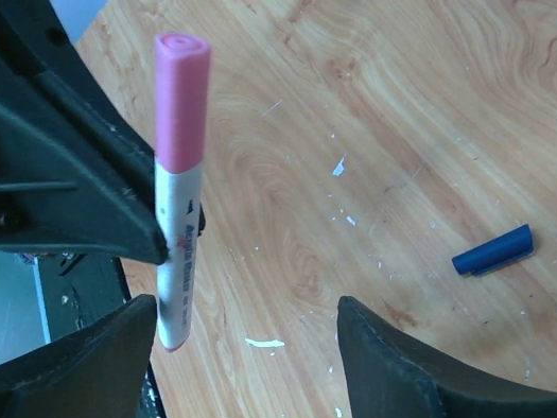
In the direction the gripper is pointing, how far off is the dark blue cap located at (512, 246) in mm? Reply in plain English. Around 61 millimetres forward.
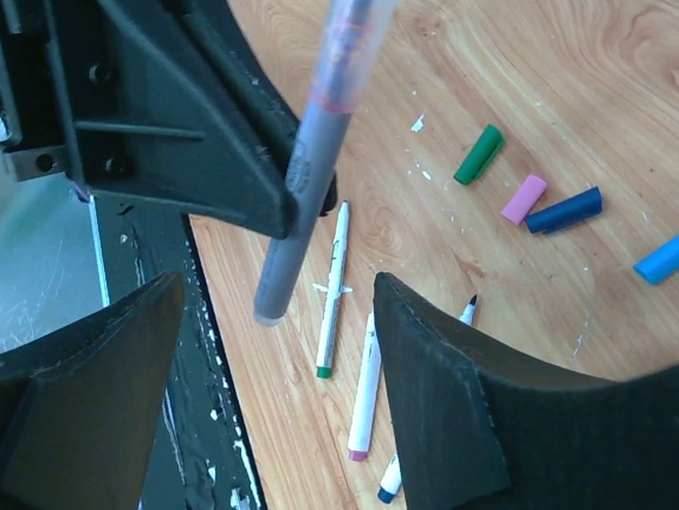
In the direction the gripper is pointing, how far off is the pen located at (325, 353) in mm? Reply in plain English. Around 57 millimetres forward.
